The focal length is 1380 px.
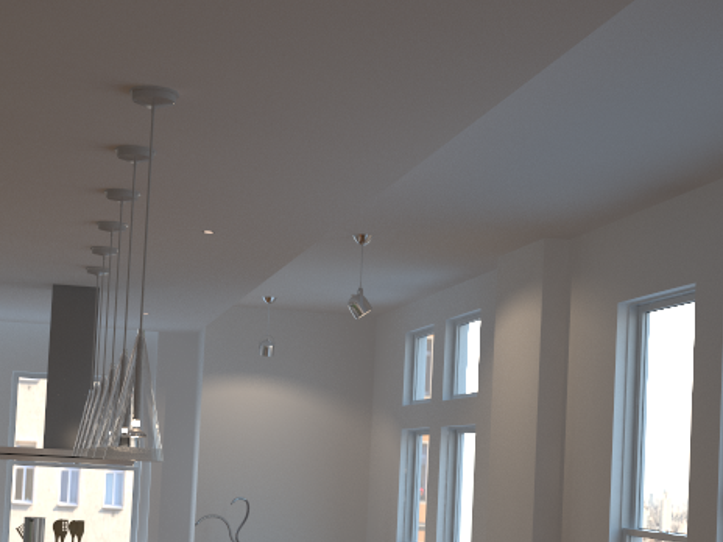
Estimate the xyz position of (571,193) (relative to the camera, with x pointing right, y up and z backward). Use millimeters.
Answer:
(853, 310, -5725)

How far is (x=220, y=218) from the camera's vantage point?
5.61m

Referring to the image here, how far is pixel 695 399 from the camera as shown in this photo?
17.6ft

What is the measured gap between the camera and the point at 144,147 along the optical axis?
4.38 m

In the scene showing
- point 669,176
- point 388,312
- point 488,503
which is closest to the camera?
point 669,176

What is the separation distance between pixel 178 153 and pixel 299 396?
19.9ft

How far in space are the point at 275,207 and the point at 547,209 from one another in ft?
4.47

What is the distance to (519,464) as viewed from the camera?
22.4 feet

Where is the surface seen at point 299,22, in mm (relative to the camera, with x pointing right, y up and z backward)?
(-138, 547, -3117)

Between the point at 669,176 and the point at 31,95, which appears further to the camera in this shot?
the point at 669,176

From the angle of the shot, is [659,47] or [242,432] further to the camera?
[242,432]

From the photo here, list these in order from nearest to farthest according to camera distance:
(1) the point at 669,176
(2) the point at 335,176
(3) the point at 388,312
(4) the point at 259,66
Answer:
(4) the point at 259,66 → (2) the point at 335,176 → (1) the point at 669,176 → (3) the point at 388,312

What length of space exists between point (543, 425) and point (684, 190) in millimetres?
1571

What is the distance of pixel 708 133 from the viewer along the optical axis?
4.66 metres

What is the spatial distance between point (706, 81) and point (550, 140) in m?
0.85

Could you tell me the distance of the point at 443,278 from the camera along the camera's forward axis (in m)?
8.31

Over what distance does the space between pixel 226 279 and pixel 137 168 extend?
2.75 m

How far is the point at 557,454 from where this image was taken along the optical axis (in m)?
6.66

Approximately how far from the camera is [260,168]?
4.64 meters

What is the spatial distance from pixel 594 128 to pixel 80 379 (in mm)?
4211

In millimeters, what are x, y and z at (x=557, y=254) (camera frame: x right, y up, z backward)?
(948, 75, -6786)

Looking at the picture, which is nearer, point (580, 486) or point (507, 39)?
point (507, 39)

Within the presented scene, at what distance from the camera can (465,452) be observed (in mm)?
8519
